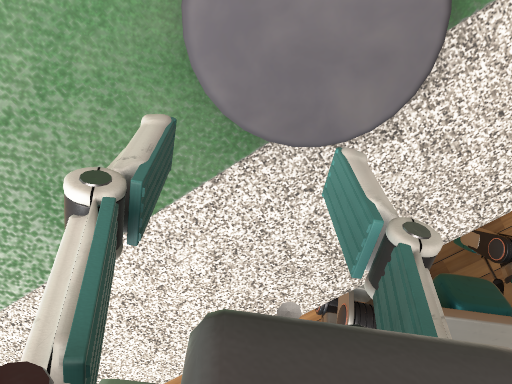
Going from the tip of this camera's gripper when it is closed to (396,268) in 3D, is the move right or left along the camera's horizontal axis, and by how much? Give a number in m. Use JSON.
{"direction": "right", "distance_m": 0.041}

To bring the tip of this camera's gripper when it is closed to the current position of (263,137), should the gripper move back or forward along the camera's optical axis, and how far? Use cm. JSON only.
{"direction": "forward", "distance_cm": 9.6}

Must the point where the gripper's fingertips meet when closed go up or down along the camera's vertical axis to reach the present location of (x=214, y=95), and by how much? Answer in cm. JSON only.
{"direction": "up", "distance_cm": 5.0}

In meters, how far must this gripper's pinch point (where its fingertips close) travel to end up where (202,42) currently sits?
0.103

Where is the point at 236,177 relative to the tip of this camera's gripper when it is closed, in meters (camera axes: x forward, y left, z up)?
(0.154, 0.013, 0.005)

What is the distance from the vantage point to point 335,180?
0.178 meters

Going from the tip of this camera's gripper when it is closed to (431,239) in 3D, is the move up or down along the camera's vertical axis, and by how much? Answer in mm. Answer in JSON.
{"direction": "down", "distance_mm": 21}

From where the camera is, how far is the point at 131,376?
0.433 m

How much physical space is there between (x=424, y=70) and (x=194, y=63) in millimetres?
131

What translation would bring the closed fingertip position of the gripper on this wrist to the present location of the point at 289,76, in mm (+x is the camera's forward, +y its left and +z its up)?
(74, -20, 59)

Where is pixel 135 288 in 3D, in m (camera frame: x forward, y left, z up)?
(0.377, 0.105, -0.084)

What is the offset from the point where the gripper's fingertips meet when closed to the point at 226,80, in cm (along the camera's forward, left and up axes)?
(7.4, 1.6, 5.7)

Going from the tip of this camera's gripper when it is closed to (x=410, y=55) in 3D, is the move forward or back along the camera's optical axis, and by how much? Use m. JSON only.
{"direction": "forward", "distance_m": 0.070}

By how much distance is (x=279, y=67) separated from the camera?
244 millimetres

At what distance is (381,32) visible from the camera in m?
0.237

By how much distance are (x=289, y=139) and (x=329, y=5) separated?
0.257ft

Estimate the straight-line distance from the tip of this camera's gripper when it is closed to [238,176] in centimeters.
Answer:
15.4

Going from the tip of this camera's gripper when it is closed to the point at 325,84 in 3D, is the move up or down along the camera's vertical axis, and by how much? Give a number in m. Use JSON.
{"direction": "up", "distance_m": 0.056}

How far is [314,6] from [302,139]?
76 mm

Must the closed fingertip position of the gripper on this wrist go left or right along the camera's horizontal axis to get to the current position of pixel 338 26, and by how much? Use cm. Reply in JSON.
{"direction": "right", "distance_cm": 4.6}
